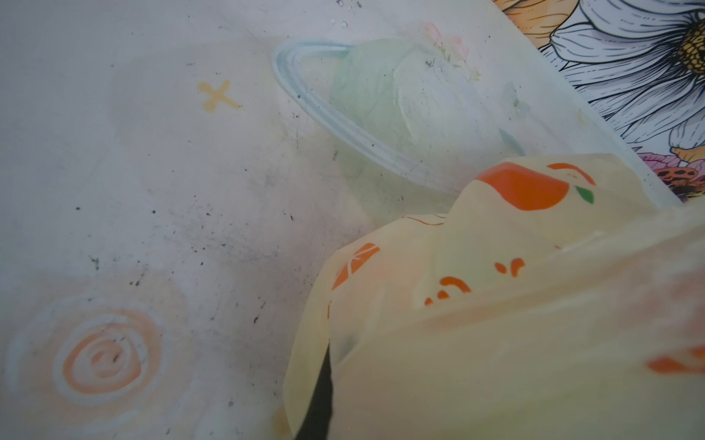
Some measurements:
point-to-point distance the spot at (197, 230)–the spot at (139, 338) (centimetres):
5.0
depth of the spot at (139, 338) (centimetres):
11.0
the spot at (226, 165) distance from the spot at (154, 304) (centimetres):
7.4
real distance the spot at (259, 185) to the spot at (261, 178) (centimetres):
0.4
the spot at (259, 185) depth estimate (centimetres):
14.8
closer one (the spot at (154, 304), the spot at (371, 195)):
spot at (154, 304)
